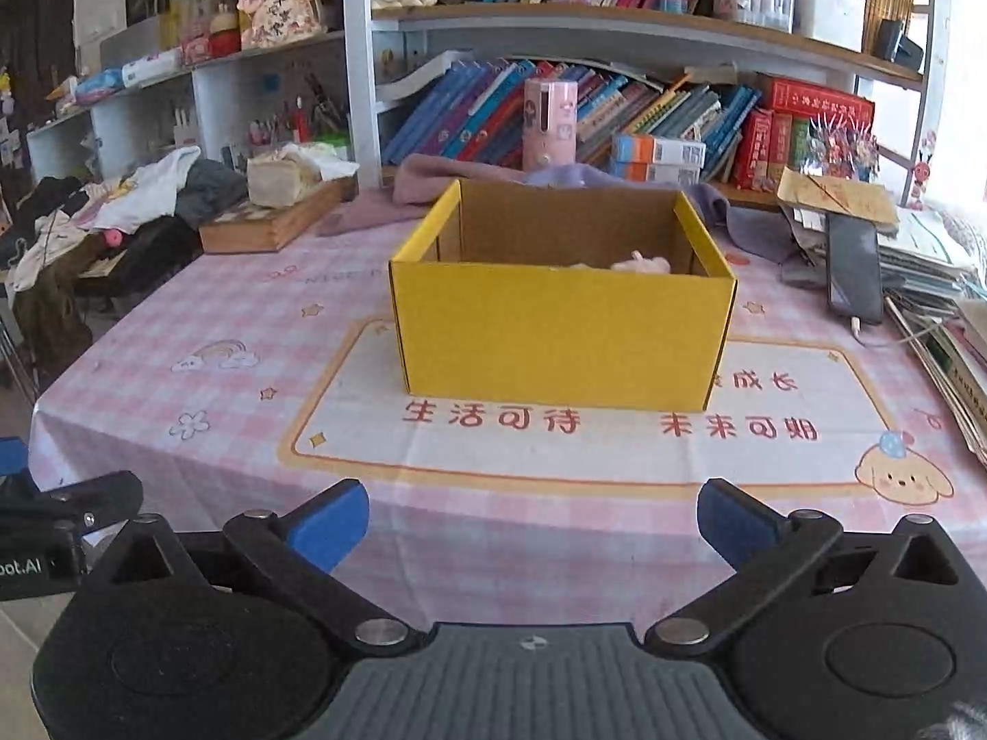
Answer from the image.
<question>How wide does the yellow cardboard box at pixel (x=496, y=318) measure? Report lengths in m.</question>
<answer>Probably around 0.234 m.</answer>
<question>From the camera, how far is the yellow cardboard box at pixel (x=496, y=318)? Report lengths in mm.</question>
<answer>351 mm.</answer>
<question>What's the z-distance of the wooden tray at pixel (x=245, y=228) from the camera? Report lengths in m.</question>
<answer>The depth is 0.625 m.</answer>
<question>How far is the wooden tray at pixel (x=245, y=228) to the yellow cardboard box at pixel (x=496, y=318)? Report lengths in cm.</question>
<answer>About 49.3 cm, straight-line.</answer>
